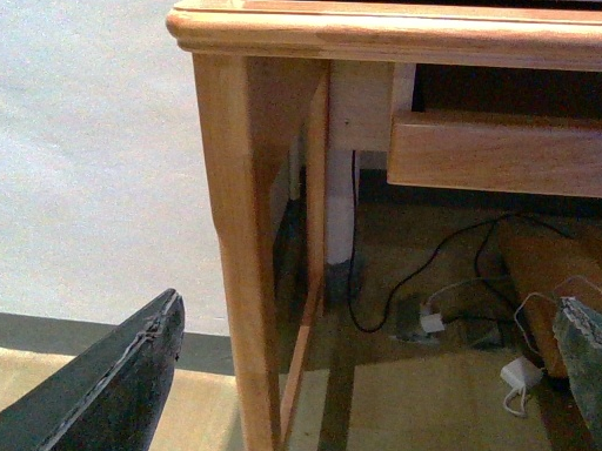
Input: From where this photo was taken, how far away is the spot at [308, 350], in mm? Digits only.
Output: 925
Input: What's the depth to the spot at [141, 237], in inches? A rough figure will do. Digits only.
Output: 31
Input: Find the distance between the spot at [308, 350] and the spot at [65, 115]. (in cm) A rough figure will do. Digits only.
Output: 59
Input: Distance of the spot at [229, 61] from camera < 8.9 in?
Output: No
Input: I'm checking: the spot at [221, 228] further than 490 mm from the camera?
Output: No
